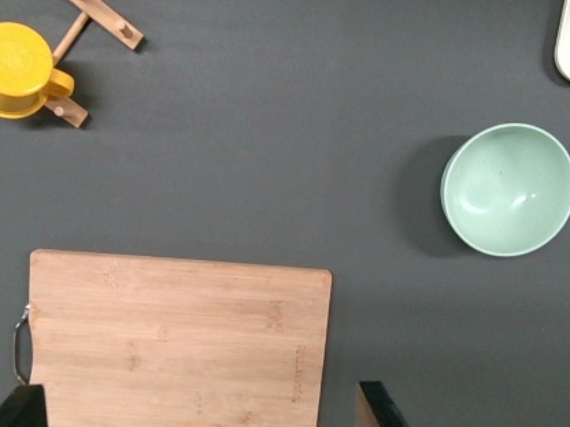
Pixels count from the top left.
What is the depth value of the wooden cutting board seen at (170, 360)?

Approx. 60cm

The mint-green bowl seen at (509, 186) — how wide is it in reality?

Approx. 13cm

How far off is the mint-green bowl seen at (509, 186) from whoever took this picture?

Approx. 58cm

